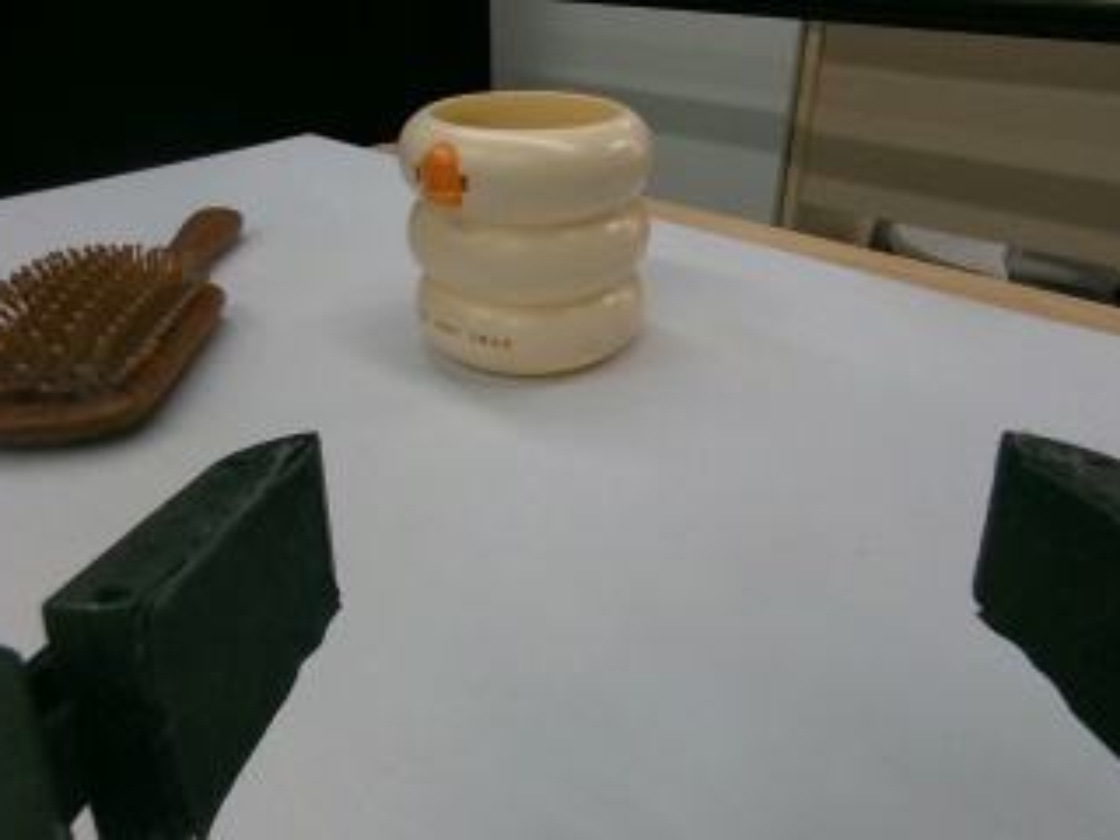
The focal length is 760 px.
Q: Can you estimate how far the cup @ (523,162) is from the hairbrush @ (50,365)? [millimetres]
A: roughly 186 mm
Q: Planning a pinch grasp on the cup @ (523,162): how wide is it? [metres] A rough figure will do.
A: The cup @ (523,162): about 0.10 m.
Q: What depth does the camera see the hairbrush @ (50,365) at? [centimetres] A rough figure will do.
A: Around 27 cm.
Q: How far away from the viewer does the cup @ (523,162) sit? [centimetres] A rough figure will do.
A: Maybe 27 cm.
